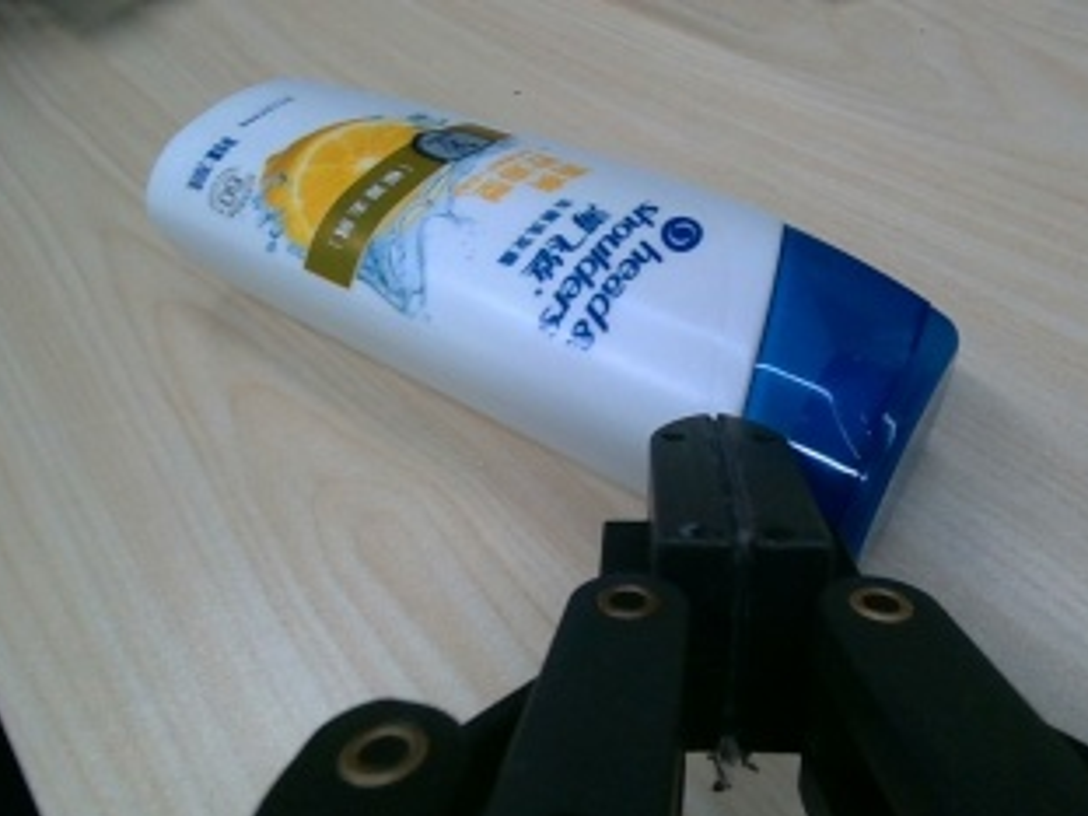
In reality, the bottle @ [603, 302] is 5cm wide.
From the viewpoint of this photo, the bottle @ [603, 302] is 12cm away.
